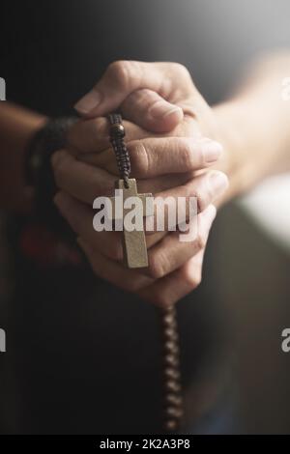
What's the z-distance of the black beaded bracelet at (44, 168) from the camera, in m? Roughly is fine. 0.43 m
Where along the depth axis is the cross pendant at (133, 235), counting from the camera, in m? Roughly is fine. 0.37 m
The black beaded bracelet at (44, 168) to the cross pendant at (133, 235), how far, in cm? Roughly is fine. 9 cm
